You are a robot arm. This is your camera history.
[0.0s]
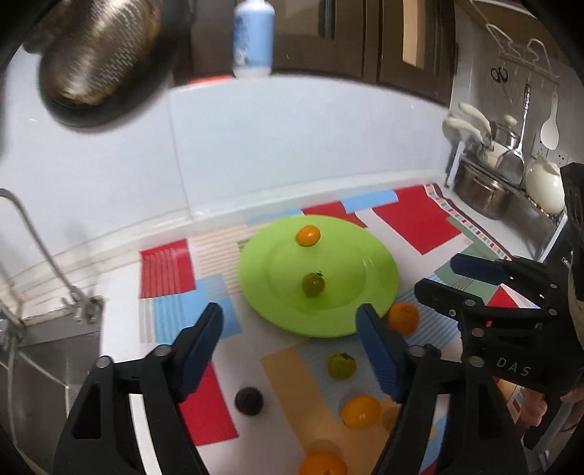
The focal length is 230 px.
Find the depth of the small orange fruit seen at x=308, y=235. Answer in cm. 33.5 cm
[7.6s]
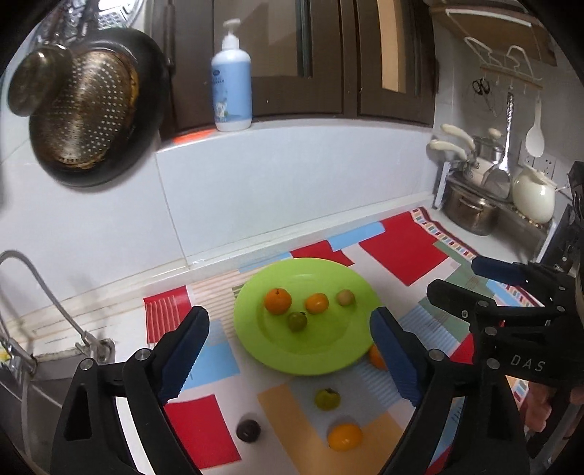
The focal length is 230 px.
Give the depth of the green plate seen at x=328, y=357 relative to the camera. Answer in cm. 25.9 cm
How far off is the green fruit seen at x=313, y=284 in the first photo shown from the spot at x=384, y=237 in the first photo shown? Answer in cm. 18.5 cm
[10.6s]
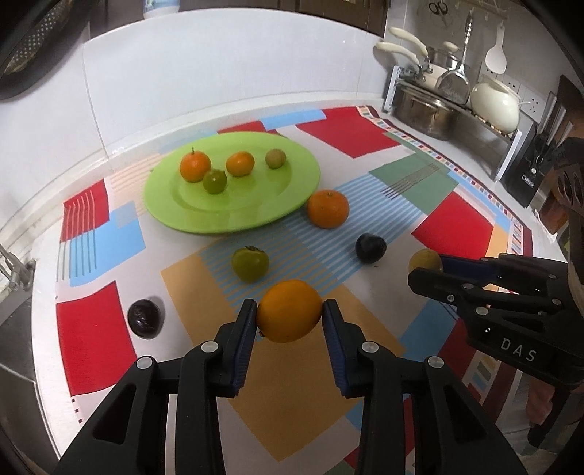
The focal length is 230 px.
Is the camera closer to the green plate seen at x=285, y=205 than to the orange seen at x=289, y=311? no
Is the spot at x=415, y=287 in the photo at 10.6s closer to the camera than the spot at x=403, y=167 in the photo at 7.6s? yes
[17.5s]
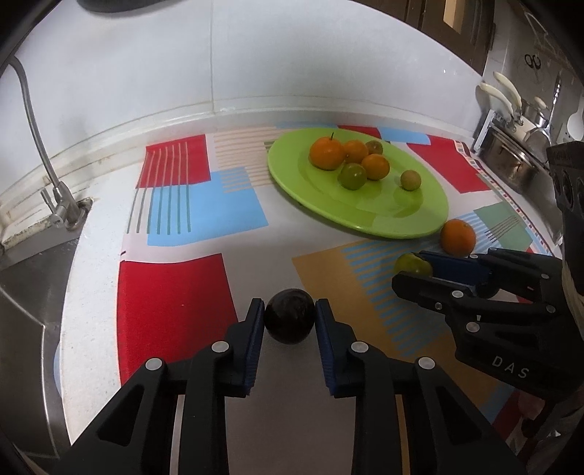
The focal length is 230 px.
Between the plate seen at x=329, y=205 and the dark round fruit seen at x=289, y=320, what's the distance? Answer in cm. 11.3 cm
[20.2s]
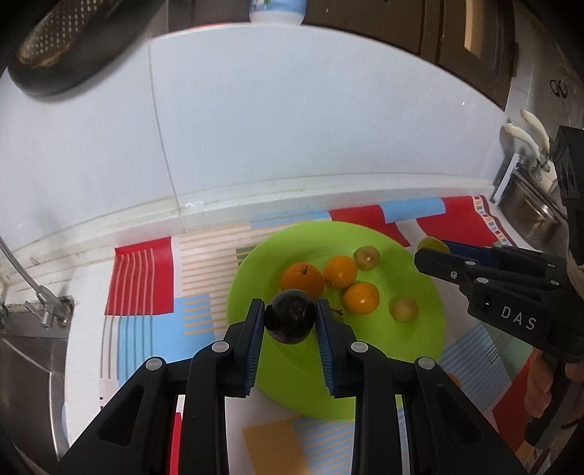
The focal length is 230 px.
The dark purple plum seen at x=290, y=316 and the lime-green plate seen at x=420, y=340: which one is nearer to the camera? the dark purple plum
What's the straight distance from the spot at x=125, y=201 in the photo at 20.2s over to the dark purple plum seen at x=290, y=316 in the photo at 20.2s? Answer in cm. 24.2 cm
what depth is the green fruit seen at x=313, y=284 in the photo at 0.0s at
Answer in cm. 26.9 cm
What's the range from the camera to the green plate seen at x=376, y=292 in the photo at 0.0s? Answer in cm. 26.9 cm
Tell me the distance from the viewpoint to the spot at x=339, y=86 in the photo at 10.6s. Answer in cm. 42.9 cm
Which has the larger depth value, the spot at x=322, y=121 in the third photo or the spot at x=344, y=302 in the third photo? the spot at x=322, y=121 in the third photo
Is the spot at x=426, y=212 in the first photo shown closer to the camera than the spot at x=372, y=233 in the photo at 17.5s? no
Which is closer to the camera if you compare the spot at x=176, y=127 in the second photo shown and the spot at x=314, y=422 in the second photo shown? the spot at x=314, y=422 in the second photo shown
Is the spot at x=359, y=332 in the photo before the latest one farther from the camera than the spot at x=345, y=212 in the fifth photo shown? no
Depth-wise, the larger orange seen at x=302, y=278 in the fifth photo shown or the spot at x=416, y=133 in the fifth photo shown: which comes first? the larger orange seen at x=302, y=278 in the fifth photo shown
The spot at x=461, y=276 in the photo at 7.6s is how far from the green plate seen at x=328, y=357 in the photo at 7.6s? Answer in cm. 34.4 cm
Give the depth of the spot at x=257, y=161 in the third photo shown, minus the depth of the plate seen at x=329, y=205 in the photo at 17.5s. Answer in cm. 10.2 cm
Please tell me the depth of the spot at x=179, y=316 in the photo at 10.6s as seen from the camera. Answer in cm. 15.6 cm
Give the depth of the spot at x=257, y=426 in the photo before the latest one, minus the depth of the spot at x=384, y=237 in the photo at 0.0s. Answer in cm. -28.0 cm
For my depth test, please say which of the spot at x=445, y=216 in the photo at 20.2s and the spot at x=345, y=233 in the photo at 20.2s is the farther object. the spot at x=445, y=216 in the photo at 20.2s
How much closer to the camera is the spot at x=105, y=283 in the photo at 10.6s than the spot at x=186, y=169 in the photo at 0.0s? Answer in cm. 12.4 cm
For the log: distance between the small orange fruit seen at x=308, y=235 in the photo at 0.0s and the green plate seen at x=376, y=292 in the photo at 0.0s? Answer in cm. 12.9 cm
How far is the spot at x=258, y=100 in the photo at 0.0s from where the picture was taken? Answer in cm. 26.4 cm
